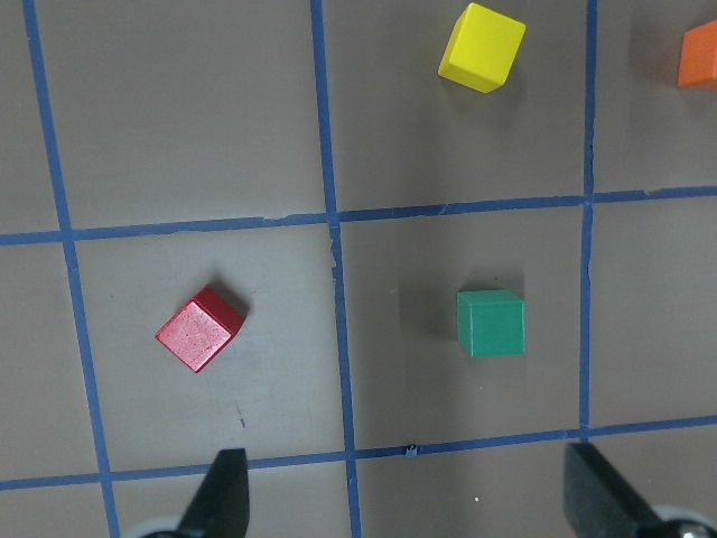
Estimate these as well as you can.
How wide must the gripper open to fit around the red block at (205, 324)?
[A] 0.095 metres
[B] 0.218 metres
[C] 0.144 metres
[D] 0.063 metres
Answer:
D
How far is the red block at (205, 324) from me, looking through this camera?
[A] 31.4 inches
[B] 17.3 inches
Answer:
B
